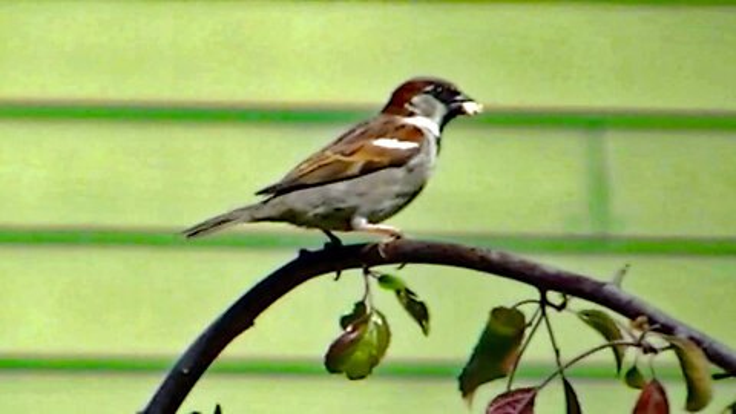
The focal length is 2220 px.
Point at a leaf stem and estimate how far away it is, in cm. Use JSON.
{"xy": [584, 356], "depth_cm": 89.9}
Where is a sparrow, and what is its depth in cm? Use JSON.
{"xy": [361, 169], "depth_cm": 108.8}
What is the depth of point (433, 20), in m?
1.299
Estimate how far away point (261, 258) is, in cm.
128.2
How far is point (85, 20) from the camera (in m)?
1.289
